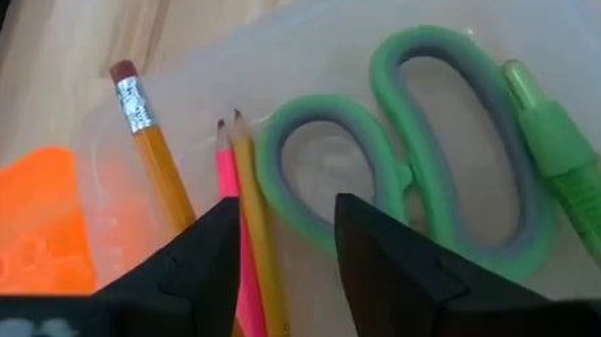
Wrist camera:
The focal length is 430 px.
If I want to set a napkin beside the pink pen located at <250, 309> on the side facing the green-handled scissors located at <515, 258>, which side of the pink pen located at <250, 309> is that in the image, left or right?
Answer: right
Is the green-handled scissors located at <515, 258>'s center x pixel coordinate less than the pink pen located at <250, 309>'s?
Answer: no
